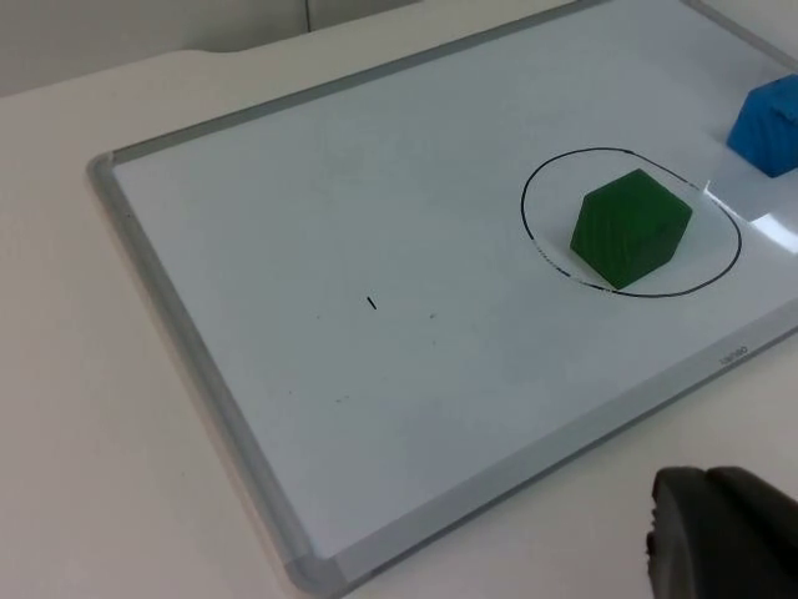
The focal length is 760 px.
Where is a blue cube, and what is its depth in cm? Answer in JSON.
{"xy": [767, 121], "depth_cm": 57.0}
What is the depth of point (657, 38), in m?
0.718
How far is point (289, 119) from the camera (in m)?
0.633
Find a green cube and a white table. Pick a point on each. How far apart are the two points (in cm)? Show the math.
Green cube: at (631, 228), depth ≈ 47.8 cm
White table: at (74, 412), depth ≈ 45.1 cm
Difference across the image ≈ 35.2 cm
Depth difference = 47.8 − 45.1 = 2.7 cm
Total distance = √(difference across the image² + depth difference²) = √(35.2² + 2.7²) = 35.3 cm
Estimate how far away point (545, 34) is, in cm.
72.0
